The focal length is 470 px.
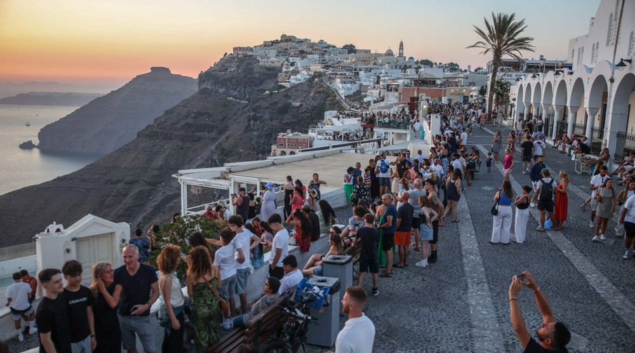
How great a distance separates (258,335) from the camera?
486 centimetres

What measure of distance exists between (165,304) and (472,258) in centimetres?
594

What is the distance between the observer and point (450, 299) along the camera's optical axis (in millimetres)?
6988

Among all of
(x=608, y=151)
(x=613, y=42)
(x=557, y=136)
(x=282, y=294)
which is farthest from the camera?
(x=557, y=136)

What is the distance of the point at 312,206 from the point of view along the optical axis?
11156 millimetres

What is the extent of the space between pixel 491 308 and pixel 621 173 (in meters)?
8.95

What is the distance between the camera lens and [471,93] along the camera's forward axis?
7750cm

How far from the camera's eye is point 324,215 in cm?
891

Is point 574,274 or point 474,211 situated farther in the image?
point 474,211

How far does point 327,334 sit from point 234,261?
1.49 m

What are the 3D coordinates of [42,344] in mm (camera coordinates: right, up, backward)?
(-2308, -1412, -3965)

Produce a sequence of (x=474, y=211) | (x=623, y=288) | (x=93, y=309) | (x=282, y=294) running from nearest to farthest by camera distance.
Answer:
(x=93, y=309) < (x=282, y=294) < (x=623, y=288) < (x=474, y=211)

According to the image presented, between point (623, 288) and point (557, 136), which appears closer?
point (623, 288)

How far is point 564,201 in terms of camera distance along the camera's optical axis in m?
10.4

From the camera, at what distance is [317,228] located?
26.5 feet

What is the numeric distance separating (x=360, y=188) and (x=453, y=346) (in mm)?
6513

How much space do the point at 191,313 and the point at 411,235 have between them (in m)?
6.25

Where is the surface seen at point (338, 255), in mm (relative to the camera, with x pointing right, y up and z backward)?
(285, -1092, -6516)

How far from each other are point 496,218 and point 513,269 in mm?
1492

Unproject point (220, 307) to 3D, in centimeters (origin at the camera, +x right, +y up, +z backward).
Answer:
(-108, -145, -520)

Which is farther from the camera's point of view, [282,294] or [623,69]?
[623,69]

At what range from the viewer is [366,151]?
28797 mm

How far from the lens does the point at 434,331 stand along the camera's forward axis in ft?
19.8
